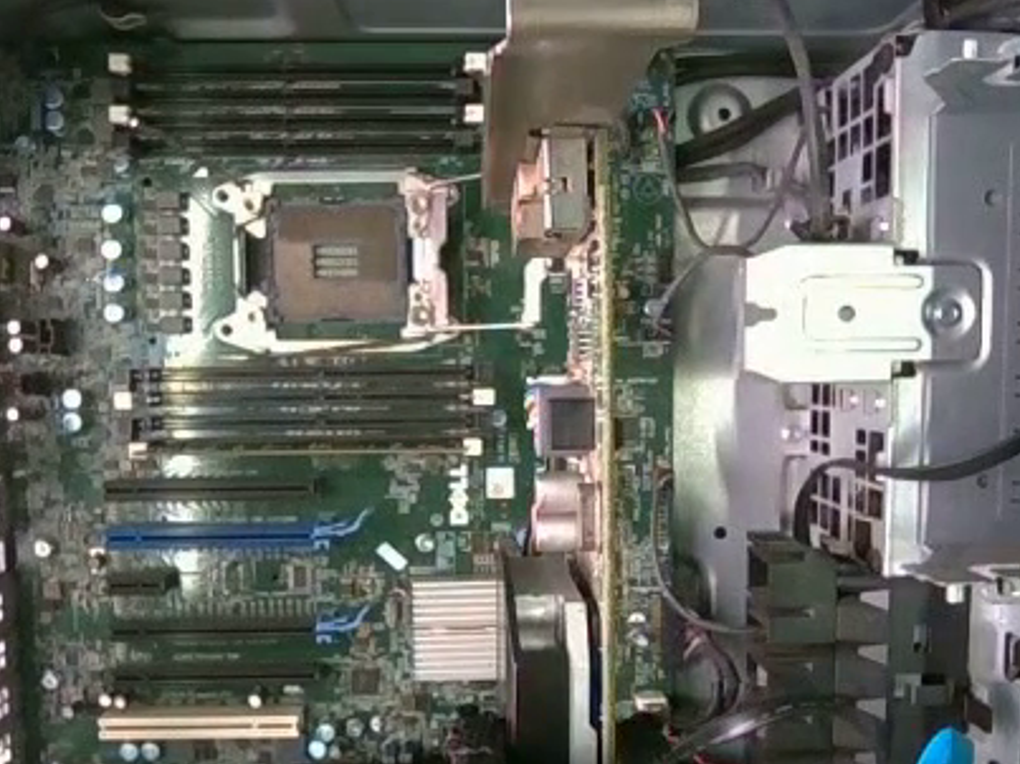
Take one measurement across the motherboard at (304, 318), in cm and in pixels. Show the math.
Physical size ≈ 30.6 cm
Edges: (304, 46), (304, 762)
Size in the image = 762 - 46 = 716 px
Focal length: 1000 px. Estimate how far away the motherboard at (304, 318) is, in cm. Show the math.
Depth = focal length × physical size / size in the image = 1000 × 30.6 / 716 = 42.7 cm
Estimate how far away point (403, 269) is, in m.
0.422
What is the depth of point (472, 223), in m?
0.423
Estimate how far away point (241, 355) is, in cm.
42.5
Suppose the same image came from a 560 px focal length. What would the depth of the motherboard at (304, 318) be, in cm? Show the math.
Depth = focal length × physical size / size in the image = 560 × 30.6 / 716 = 23.9 cm
